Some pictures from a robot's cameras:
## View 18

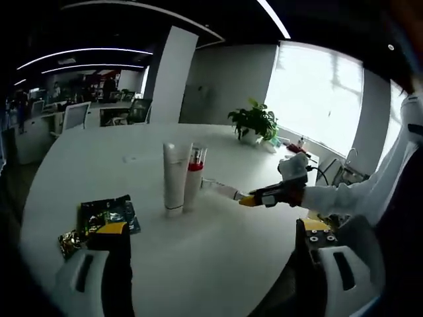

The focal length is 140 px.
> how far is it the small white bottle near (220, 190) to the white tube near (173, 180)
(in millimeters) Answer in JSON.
{"estimate_mm": 177}
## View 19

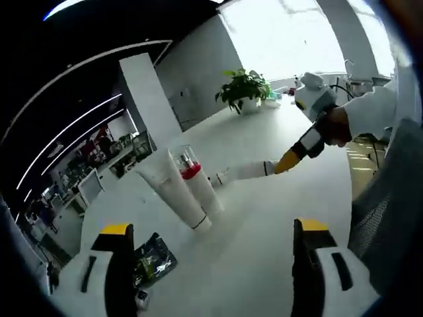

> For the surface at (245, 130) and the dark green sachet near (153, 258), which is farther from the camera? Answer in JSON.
{"estimate": "surface at (245, 130)"}
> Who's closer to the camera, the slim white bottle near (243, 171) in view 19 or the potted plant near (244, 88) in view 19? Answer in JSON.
{"estimate": "slim white bottle"}
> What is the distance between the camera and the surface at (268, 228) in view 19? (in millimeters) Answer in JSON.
{"estimate_mm": 213}
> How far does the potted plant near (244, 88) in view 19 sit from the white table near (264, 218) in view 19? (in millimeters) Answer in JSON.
{"estimate_mm": 852}
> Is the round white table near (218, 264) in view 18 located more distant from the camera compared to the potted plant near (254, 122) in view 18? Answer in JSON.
{"estimate": false}
